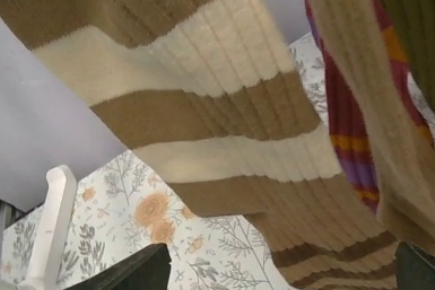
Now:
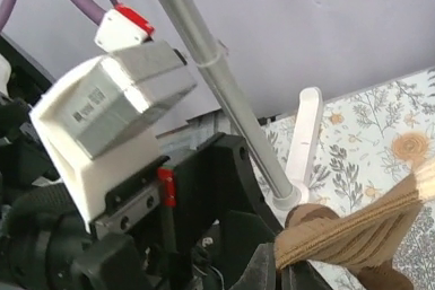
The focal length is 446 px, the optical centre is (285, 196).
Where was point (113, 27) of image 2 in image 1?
out of view
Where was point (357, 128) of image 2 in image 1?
[106, 200]
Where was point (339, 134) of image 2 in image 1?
[89, 211]
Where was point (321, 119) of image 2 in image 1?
[74, 198]
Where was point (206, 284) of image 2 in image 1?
out of view
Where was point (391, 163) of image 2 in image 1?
[134, 232]
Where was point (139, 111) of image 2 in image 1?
out of view
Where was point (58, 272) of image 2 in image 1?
moved
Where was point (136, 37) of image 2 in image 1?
out of view
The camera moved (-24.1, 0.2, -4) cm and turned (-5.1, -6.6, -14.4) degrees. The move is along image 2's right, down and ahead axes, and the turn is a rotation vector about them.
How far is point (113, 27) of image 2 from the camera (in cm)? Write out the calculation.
Match in image 1: out of view, so can't triangulate
Estimated depth ~ 18.6 cm
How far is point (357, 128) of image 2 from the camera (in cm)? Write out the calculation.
Match in image 1: (106, 200)
Lens distortion: small
Without the rotation = (106, 200) rotated by (5.1, 6.6, 14.4) degrees = (171, 124)
Shift in x = 171 - 357 = -186 px
Pixels from centre = 171 - 285 = -114 px
Depth = (focal length * move right - pixels from centre * move ahead) / shift = (446 * (-24.1) - (-114) * (-4)) / (-186) = (-10748.6 - 456) / (-186) = -11204.6 / (-186) = 60.2 cm
